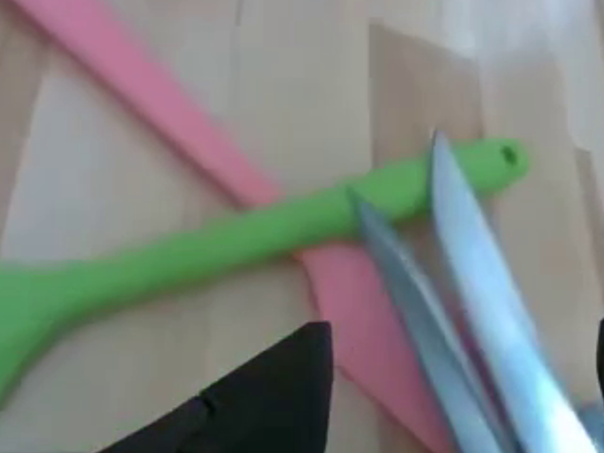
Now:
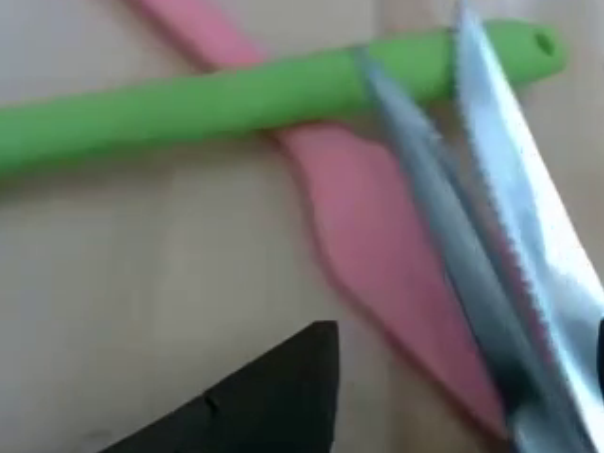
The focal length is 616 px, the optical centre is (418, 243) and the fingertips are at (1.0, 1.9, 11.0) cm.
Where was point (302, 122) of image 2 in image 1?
[311, 245]
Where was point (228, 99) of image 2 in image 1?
[254, 234]
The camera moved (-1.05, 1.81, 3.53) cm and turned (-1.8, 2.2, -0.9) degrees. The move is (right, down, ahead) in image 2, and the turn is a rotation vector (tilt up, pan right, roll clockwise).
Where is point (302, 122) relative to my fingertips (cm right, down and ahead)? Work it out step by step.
In image 1: (311, 245)
Lens distortion: small
With the camera's turn undone = (311, 245) rotated by (1.8, -2.2, 0.9) degrees = (287, 224)
Shift in y = 224 - 122 = 102 px
Pixels from centre = 224 - 243 = -19 px
Depth = (focal length × move down - pixels from centre × move ahead) / shift = (616 × 1.81 - (-19) × 3.53) / 102 = (1114.96 - (-67.07)) / 102 = 1182.03 / 102 = 11.6 cm
Right of the camera = (x - centre x) × depth / focal length = (302 - 418) × 11.6 / 616 = -2.2 cm
Down from the camera = (y - centre y) × depth / focal length = (122 - 243) × 11.6 / 616 = -2.3 cm
Offset = (right, down, depth) - fingertips = (-2.2, -2.3, 11.6) - (1.0, 1.9, 11.0) = (-3.2, -4.2, 0.6) cm
Between the fingers? no
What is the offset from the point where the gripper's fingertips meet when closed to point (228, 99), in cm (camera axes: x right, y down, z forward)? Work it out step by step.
In image 1: (254, 234)
Lens distortion: small
With the camera's turn undone = (254, 234) rotated by (1.8, -2.2, 0.9) degrees = (229, 212)
Shift in y = 212 - 99 = 113 px
Pixels from centre = 212 - 243 = -31 px
Depth = (focal length × move down - pixels from centre × move ahead) / shift = (616 × 1.81 - (-31) × 3.53) / 113 = (1114.96 - (-109.43)) / 113 = 1224.39 / 113 = 10.8 cm
Right of the camera = (x - centre x) × depth / focal length = (228 - 418) × 10.8 / 616 = -3.3 cm
Down from the camera = (y - centre y) × depth / focal length = (99 - 243) × 10.8 / 616 = -2.5 cm
Offset = (right, down, depth) - fingertips = (-3.3, -2.5, 10.8) - (1.0, 1.9, 11.0) = (-4.3, -4.4, -0.2) cm
Between the fingers? no
